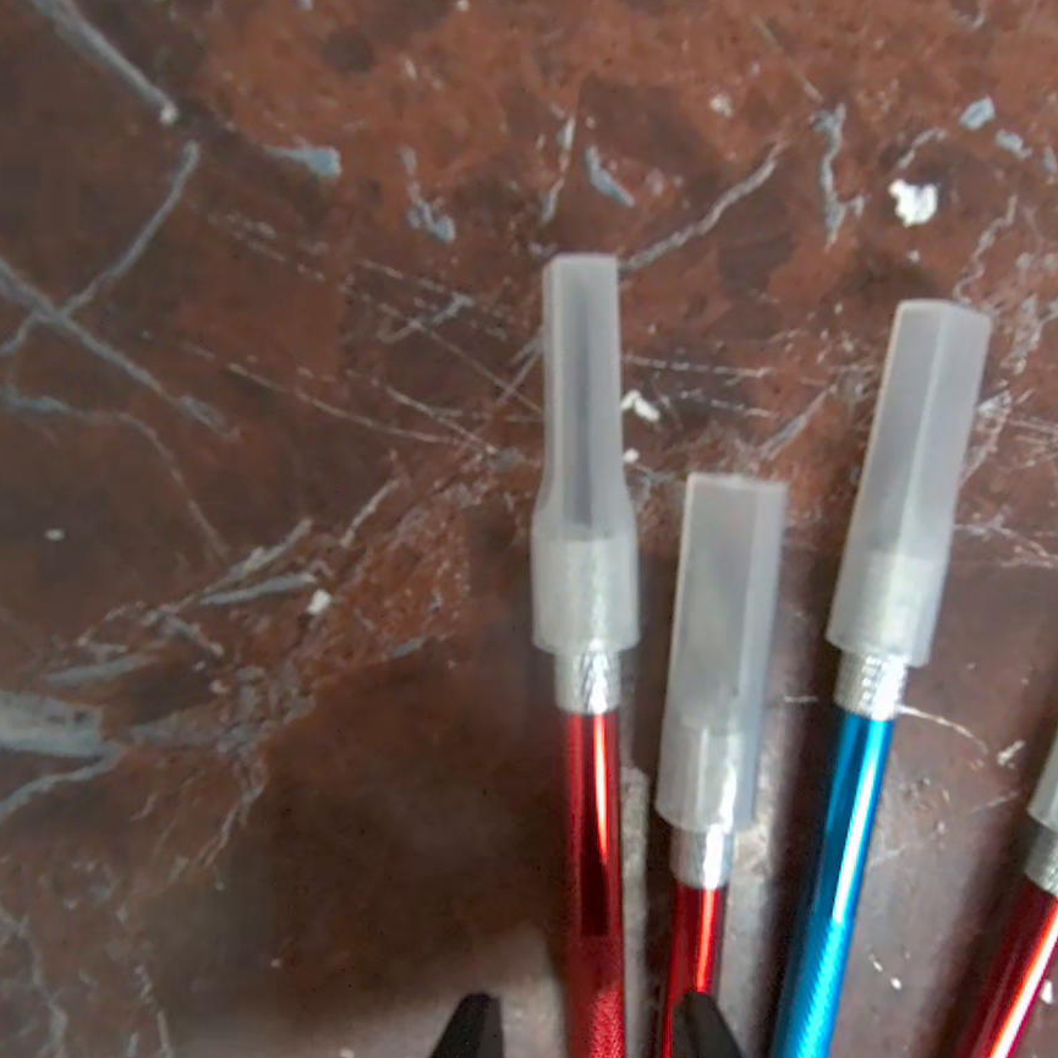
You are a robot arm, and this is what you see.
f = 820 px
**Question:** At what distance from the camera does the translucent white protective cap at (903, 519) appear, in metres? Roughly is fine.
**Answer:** 0.10

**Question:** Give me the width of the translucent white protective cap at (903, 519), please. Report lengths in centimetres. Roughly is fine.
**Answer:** 1

